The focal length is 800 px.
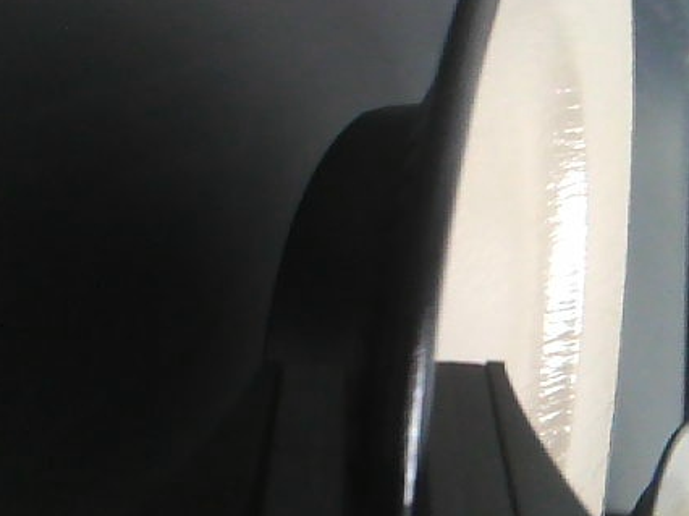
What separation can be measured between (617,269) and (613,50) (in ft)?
0.276

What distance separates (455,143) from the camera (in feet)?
0.318

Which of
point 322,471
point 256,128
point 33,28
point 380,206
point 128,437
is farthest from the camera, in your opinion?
point 256,128

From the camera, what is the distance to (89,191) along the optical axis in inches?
7.30

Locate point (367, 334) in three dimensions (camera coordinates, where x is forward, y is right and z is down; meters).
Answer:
(0.090, 0.003, 0.008)

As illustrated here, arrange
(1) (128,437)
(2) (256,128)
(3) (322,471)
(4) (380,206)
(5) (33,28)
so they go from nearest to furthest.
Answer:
(3) (322,471) → (4) (380,206) → (5) (33,28) → (1) (128,437) → (2) (256,128)

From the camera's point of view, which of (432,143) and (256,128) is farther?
(256,128)

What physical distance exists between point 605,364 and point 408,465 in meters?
0.214

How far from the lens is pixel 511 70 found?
0.186 m

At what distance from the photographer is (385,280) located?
0.091 metres

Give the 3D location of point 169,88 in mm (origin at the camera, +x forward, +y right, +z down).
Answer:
(199, -43, -42)

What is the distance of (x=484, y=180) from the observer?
0.634 ft

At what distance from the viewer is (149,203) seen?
0.643ft

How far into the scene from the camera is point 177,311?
0.201m

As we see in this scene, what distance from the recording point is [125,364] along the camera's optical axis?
0.195 meters

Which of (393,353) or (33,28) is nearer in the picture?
(393,353)

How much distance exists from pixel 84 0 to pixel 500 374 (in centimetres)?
13.4

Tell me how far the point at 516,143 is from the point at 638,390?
41.7 cm

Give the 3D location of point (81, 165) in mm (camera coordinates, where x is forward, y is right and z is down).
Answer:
(184, -59, -21)

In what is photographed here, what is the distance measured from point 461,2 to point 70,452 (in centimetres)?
13.4

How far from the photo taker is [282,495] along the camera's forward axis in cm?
7.8

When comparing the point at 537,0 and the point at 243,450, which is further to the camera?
the point at 537,0
